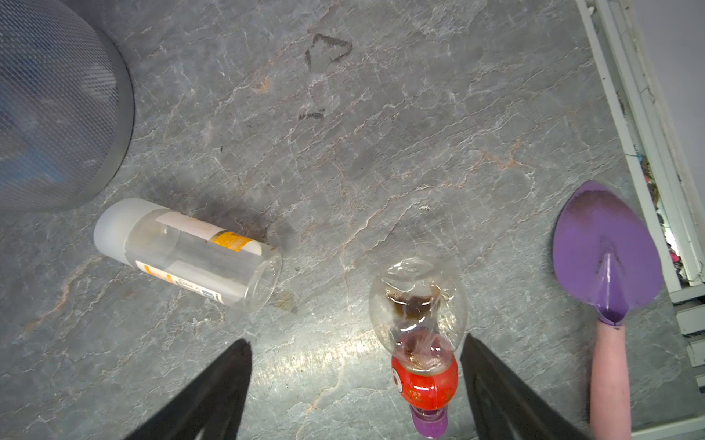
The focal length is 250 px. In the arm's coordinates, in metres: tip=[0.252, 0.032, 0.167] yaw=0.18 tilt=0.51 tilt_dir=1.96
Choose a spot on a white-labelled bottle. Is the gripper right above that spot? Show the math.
White-labelled bottle: at (209, 260)
Going straight down, the gripper lands at: (371, 270)
Error right in the picture ≈ -0.135 m
Error up in the picture ≈ 0.016 m
Picture right, in the arm's axes = (cos(yaw), sin(yaw)) = (cos(0.18), sin(0.18)) = (0.984, 0.179)
Picture up, in the arm's axes = (-sin(yaw), cos(yaw)) = (-0.179, 0.984)
Move = error right × picture right + error up × picture up = -0.135 × (0.984, 0.179) + 0.016 × (-0.179, 0.984) = (-0.136, -0.008) m
New position = tip + move = (0.252, 0.032) + (-0.136, -0.008) = (0.116, 0.024) m
Length of the move = √((-0.136)² + (-0.008)²) = 0.136 m
Lined up (within 0.02 m)? 0.136 ≥ 0.02, so no
